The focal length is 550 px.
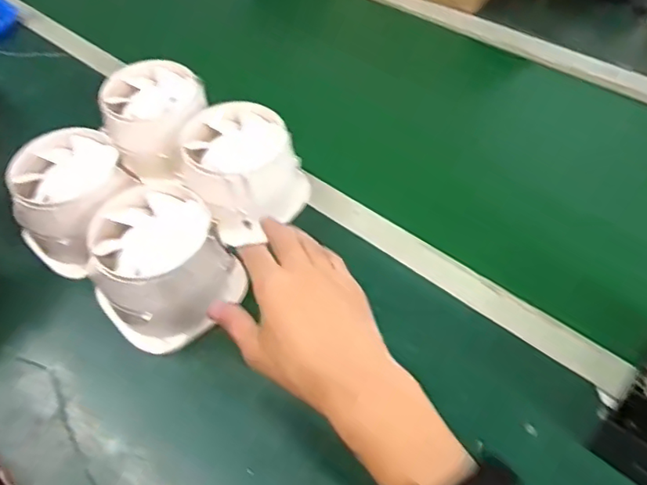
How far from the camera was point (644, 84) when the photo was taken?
2.658 ft

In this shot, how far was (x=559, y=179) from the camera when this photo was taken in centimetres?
103.8

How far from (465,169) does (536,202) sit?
145 mm

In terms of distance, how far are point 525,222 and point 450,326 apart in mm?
584

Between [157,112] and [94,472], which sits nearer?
[94,472]

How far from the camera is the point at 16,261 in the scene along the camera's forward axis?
0.615 metres

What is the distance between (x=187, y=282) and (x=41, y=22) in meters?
0.735

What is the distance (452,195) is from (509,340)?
2.016 ft

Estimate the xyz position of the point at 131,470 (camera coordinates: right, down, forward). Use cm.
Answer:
(-16.7, 19.7, 48.3)

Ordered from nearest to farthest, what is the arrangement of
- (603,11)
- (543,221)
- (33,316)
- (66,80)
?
(33,316) → (66,80) → (603,11) → (543,221)

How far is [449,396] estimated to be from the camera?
0.542 m

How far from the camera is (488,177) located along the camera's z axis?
109.6 centimetres

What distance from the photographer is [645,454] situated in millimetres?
453

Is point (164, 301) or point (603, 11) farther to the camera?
point (603, 11)

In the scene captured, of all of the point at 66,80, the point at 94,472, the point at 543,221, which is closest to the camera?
the point at 94,472

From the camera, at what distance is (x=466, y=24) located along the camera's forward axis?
924mm

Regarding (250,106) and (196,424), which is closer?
(196,424)

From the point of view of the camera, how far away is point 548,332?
1.831 ft

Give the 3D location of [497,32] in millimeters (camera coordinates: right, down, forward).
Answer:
(285, -346, 909)

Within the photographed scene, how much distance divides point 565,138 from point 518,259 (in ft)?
0.785

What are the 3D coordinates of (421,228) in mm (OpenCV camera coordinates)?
(201, -30, 1159)

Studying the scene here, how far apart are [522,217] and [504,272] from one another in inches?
4.37

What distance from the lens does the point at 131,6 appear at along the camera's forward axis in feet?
4.382
